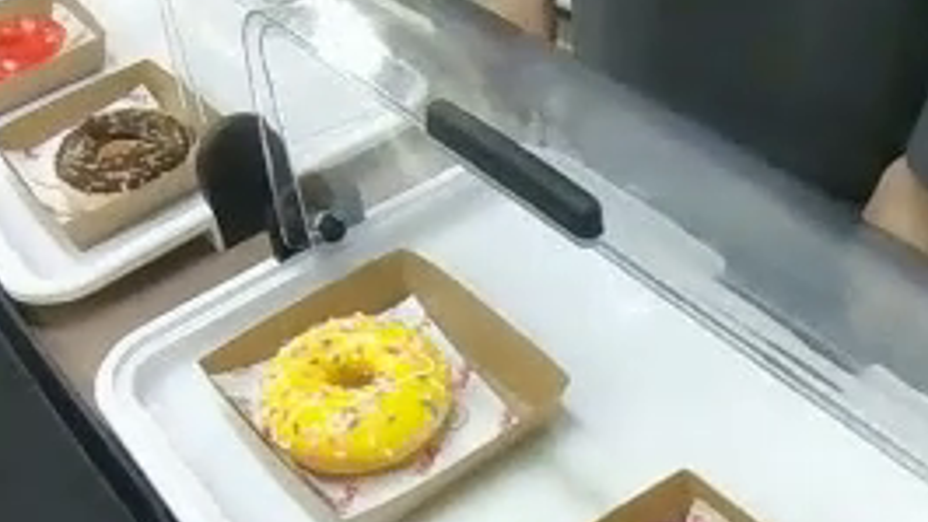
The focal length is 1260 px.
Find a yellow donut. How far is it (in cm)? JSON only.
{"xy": [358, 394], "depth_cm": 58.0}
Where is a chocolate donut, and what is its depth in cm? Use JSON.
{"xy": [117, 148], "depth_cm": 78.5}
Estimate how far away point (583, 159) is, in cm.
44.3
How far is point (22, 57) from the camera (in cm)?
90.0
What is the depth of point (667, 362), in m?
0.63
